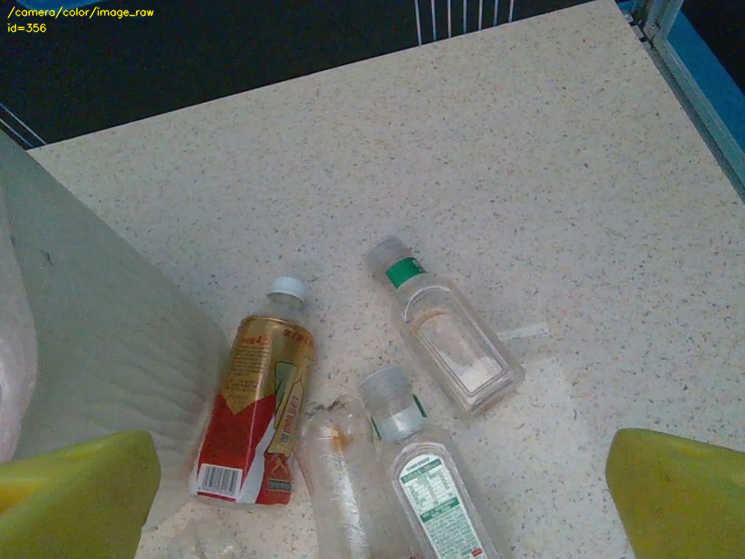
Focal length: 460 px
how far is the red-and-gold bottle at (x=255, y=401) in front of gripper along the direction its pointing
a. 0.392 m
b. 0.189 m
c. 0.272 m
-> b
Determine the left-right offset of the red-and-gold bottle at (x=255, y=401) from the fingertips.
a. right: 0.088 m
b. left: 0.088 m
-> b
